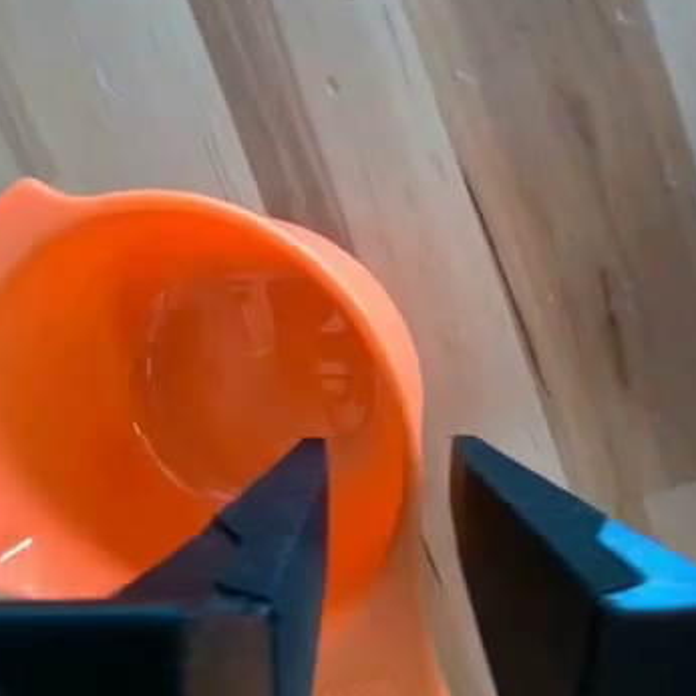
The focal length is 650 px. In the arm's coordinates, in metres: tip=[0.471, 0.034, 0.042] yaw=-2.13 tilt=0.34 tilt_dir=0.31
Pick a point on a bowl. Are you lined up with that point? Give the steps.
Bowl: pixel (161, 411)
Where the gripper would land: (428, 404)
Gap right in the image ≈ -0.057 m
Gap up in the image ≈ -0.001 m
Image right, in the arm's axes = (cos(yaw), sin(yaw)) = (cos(-2.13), sin(-2.13)) = (-0.531, -0.848)
Image up, in the arm's axes = (-sin(yaw), cos(yaw)) = (0.848, -0.531)
Move = gap right × image right + gap up × image up = -0.057 × (-0.531, -0.848) + (-0.001) × (0.848, -0.531) = (0.029, 0.049) m
Target = tip + move = (0.471, 0.034) + (0.029, 0.049) = (0.500, 0.083) m
Length of the move = √(0.029² + 0.049²) = 0.057 m
Lined up (within 0.02 m)? 0.057 ≥ 0.02, so no
